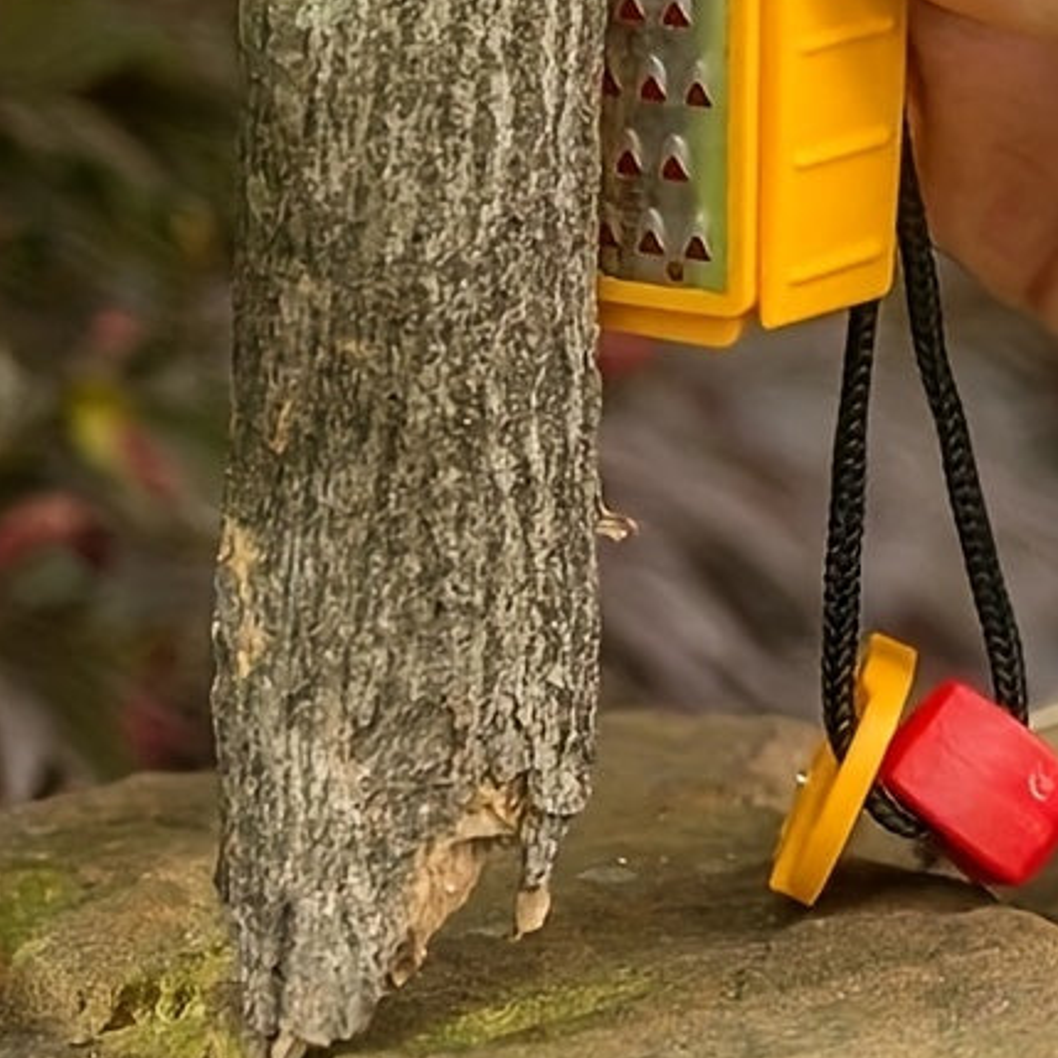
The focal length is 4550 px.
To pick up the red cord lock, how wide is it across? roughly 12 mm
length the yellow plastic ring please roughly 24 mm
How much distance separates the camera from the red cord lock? roughly 398 mm
